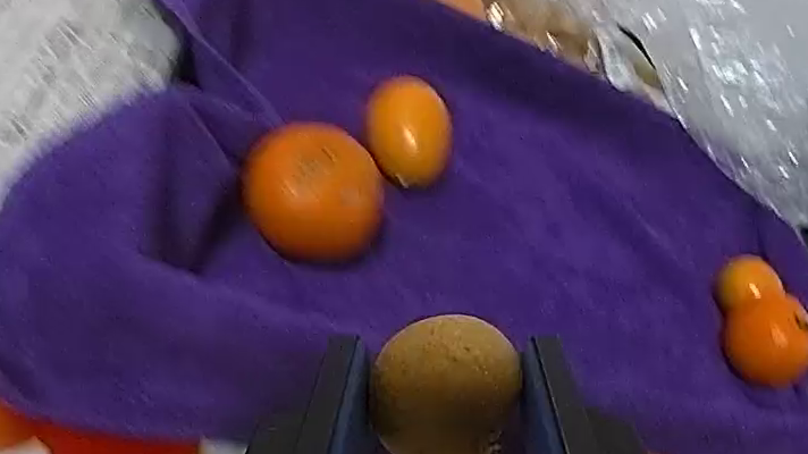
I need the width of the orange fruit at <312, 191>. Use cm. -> 4.1 centimetres
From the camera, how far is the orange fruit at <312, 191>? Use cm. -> 19.4 centimetres
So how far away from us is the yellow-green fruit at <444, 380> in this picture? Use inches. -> 4.2 inches
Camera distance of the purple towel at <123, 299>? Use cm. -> 13.5 centimetres
